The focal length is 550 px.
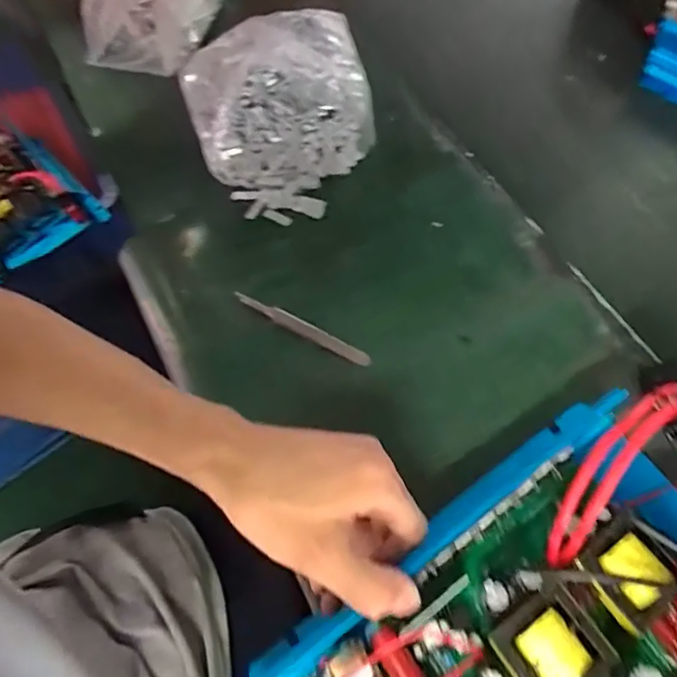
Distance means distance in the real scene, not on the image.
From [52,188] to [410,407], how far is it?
1.550 ft

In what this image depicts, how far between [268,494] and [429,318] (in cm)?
19.6

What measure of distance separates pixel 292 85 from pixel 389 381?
29.6 cm

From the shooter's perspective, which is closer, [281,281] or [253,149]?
[281,281]

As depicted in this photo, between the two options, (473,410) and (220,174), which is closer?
(473,410)

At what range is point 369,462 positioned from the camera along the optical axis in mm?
289

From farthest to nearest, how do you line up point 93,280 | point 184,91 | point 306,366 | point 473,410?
point 93,280, point 184,91, point 306,366, point 473,410

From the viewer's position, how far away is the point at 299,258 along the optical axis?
1.498ft

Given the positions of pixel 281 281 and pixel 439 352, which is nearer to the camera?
pixel 439 352

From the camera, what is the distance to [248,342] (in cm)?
44.6

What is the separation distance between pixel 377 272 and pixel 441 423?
136mm

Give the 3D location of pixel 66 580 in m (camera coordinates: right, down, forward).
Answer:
(-0.196, 0.177, 0.441)

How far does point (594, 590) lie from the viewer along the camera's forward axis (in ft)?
0.925

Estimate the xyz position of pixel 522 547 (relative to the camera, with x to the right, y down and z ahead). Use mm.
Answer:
(109, 123, 320)

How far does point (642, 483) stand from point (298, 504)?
214 mm

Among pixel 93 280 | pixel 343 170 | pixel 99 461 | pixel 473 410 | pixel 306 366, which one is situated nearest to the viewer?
pixel 473 410

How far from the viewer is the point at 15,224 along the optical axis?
2.008 feet

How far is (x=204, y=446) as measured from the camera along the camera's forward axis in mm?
295

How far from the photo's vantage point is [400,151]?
1.584ft

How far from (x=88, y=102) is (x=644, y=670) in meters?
0.659

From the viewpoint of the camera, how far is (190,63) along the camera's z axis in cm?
56.3

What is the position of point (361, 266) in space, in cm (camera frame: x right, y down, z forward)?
(2.0, -6.0, 45.2)

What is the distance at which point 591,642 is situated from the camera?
273mm
